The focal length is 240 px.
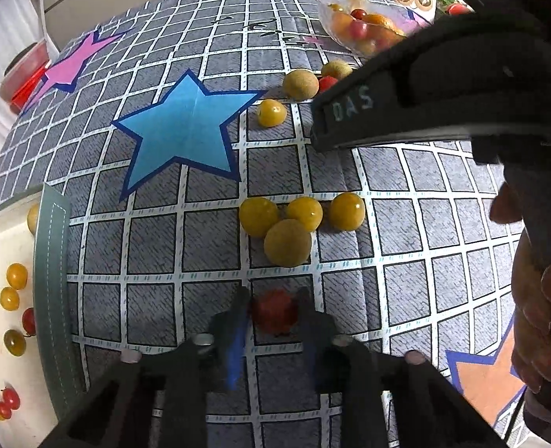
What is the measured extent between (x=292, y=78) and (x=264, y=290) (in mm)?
148

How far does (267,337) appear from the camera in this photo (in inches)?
4.73

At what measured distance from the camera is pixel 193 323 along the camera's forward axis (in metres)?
0.12

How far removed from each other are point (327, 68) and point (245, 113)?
0.08 metres

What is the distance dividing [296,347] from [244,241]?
6.6 cm

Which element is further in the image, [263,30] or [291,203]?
[263,30]

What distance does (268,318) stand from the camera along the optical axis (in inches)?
4.25

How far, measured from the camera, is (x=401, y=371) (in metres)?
0.06

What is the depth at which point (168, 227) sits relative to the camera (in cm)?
13.8

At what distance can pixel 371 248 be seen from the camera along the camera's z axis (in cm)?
13.7

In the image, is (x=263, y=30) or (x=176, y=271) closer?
(x=176, y=271)

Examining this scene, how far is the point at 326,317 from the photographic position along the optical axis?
9.2 cm

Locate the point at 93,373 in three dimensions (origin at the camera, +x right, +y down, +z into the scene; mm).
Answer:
(-121, 98, 103)

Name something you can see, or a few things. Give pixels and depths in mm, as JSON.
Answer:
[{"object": "lone yellow tomato", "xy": [272, 113], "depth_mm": 152}, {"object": "small red tomato", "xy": [275, 313], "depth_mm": 108}, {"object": "blue star", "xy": [185, 136], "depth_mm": 160}, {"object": "tabletop", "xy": [212, 238], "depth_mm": 136}]

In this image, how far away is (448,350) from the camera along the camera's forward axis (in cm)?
11.6

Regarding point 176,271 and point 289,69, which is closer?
point 176,271

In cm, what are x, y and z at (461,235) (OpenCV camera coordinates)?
(14.0, 0.8, 14.3)

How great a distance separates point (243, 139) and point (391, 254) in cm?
12.3
